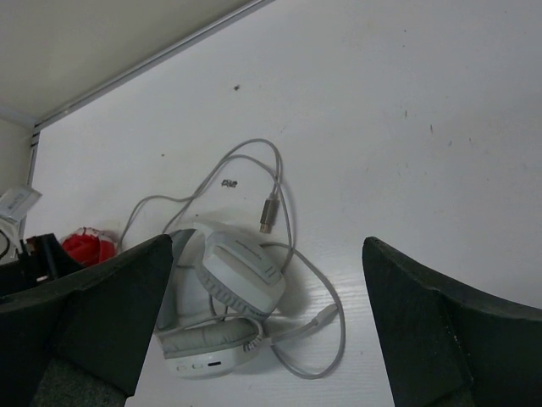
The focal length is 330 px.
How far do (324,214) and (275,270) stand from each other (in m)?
0.095

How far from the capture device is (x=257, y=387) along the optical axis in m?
0.397

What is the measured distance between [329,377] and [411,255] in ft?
0.529

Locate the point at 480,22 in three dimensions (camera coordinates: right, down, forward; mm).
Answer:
(244, -215, 396)

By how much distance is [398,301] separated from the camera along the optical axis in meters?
0.104

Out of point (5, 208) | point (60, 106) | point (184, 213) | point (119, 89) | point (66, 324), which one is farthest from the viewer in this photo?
point (60, 106)

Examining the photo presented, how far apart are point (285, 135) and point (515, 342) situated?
44.3cm

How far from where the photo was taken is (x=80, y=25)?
2.046 feet

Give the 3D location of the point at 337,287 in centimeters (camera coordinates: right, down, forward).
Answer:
(6.9, 10.0, 38.7)

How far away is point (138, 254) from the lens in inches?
4.57

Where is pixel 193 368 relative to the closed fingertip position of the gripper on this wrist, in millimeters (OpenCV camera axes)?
(-81, 152, 189)

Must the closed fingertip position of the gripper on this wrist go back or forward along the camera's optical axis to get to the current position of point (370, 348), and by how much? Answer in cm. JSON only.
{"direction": "forward", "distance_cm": 20.4}

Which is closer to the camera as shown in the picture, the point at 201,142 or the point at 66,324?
the point at 66,324

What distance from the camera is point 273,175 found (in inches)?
18.32

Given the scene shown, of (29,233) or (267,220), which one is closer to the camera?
(267,220)

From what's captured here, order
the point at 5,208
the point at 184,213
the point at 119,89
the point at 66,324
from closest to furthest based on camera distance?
the point at 66,324, the point at 5,208, the point at 184,213, the point at 119,89

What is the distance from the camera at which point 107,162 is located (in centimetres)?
65.6

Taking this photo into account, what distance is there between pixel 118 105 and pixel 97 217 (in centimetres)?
24.3

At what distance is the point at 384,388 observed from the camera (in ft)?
1.106

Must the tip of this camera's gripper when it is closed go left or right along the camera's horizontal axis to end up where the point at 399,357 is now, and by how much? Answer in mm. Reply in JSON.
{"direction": "right", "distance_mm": 44}

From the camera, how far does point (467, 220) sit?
0.345 m

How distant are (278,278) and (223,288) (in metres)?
0.063

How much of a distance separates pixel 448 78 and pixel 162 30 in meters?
0.542

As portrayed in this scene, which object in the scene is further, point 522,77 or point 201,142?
point 201,142

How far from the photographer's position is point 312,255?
0.412 metres

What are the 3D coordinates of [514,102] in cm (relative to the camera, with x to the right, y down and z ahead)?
(25.5, -10.7, 35.5)

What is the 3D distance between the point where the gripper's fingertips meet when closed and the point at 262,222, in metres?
0.301
